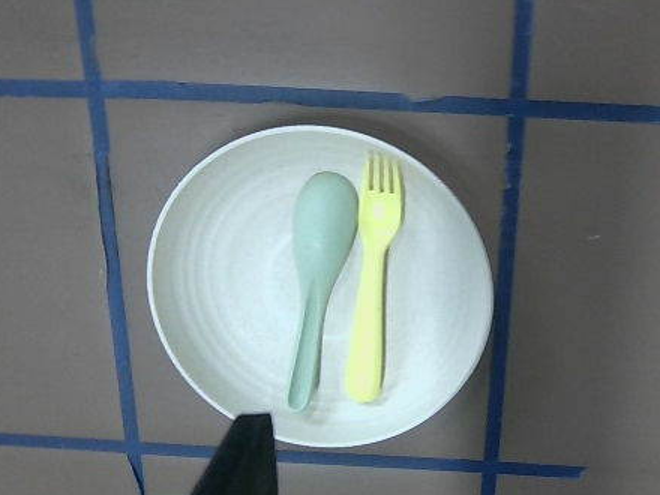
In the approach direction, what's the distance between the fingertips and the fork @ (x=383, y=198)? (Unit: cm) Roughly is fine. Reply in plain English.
In the gripper's forward direction, the gap from the tips to the fork @ (x=383, y=198) measures 25 centimetres.
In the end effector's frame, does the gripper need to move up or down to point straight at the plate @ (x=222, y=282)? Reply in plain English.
For pointing at the plate @ (x=222, y=282), the required vertical shift in gripper coordinates is down.
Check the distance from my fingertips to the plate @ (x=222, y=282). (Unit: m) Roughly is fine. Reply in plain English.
Measured from the fingertips, the plate @ (x=222, y=282) is 0.30 metres away.
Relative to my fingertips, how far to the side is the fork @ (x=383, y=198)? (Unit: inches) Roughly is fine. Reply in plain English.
The arm's lateral step to align the jaws with the fork @ (x=383, y=198) is 2 inches to the left.
